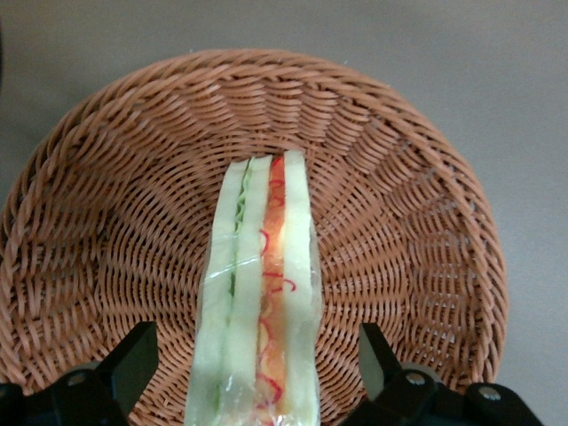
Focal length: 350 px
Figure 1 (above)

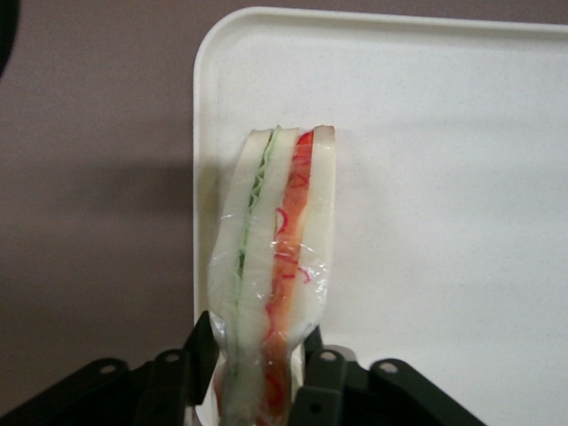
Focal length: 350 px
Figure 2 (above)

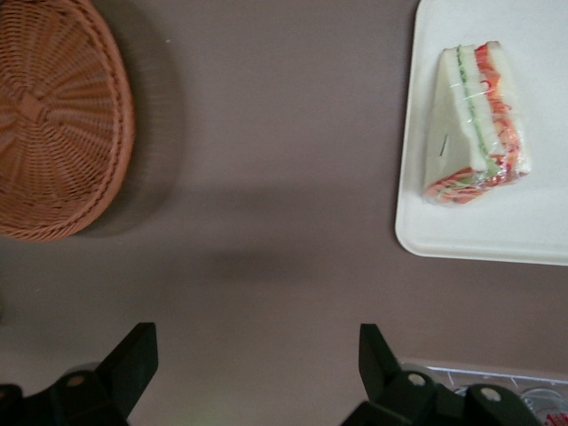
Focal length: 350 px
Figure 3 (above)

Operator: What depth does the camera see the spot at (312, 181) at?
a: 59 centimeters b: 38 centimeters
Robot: b
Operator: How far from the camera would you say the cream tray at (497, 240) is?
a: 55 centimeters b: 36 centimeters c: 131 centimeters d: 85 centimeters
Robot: b
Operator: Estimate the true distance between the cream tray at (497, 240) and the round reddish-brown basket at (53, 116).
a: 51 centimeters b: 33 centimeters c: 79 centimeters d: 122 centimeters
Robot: a
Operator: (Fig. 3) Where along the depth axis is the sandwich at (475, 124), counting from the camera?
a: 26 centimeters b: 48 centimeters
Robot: a
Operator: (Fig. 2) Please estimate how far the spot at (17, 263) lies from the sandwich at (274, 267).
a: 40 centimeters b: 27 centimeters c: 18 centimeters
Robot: c
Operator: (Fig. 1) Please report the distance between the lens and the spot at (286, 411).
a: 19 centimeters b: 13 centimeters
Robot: b
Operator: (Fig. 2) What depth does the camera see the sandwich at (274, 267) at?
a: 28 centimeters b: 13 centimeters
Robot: b
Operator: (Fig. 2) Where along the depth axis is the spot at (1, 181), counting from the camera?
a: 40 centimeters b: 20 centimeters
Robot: b
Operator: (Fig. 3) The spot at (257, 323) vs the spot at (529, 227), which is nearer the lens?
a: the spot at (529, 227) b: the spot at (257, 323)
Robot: a
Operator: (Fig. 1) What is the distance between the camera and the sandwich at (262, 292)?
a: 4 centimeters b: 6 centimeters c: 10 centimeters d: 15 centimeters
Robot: d
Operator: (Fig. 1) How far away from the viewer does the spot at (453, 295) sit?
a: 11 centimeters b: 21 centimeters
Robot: b
